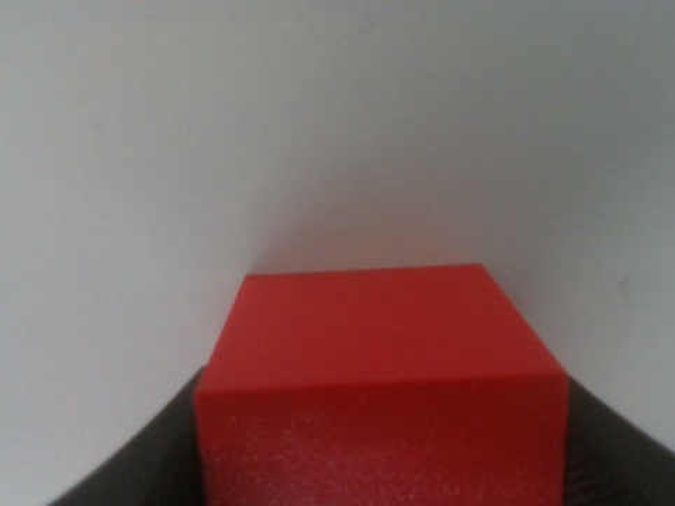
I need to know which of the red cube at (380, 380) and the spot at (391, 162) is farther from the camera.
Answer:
spot at (391, 162)
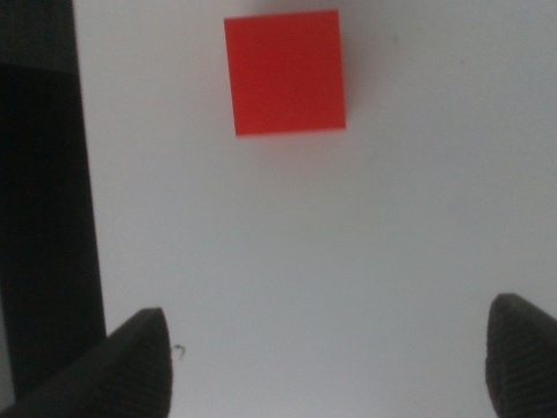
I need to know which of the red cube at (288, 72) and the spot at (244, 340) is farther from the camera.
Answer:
spot at (244, 340)
